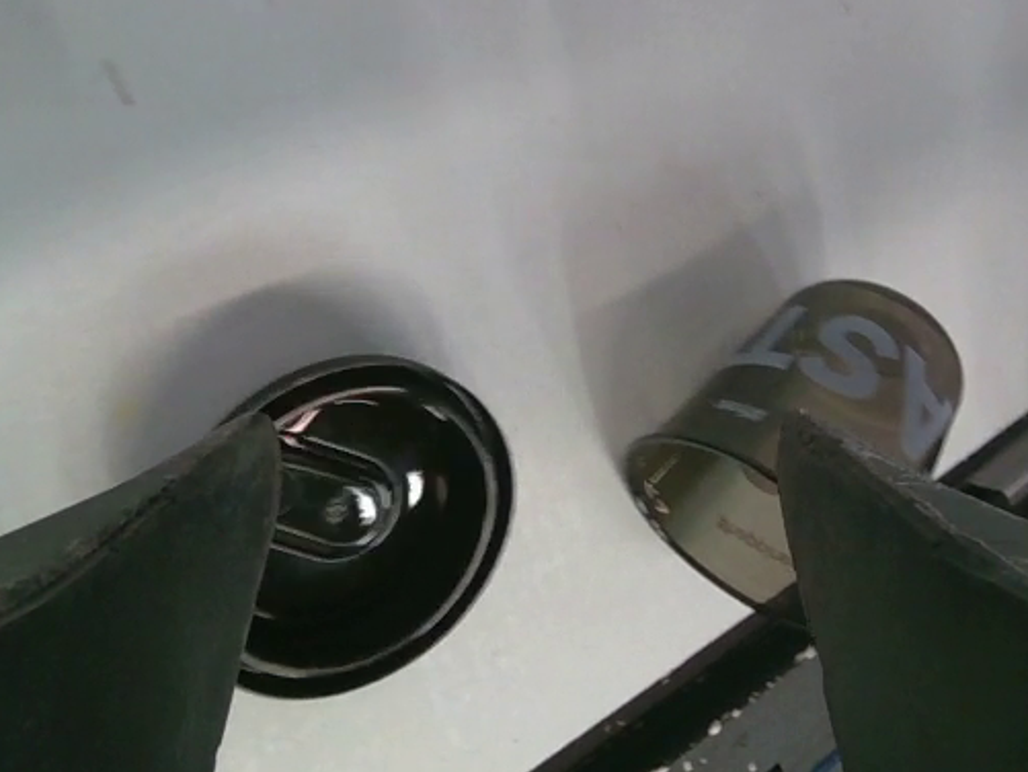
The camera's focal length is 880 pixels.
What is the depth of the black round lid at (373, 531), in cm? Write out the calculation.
Physical size: about 8.4 cm
Opposite edges: (370, 355), (377, 678)
Size in the image = sqrt((377 - 370)^2 + (678 - 355)^2) = 323 px
Distance from the camera = focal length * physical size / size in the image = 880 * 8.4 / 323 = 22.9 cm
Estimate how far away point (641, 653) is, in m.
0.312
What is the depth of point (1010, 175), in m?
0.391
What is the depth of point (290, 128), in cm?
21.6
